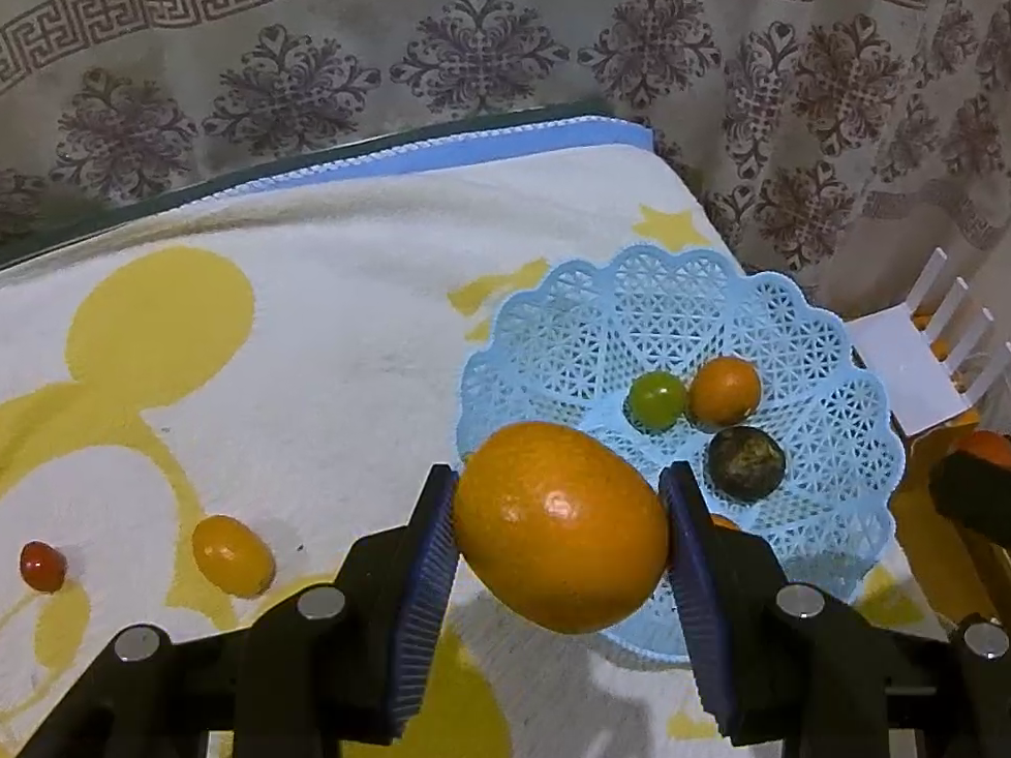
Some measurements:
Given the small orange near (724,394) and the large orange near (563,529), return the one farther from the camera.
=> small orange
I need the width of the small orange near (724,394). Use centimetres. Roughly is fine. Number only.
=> 4
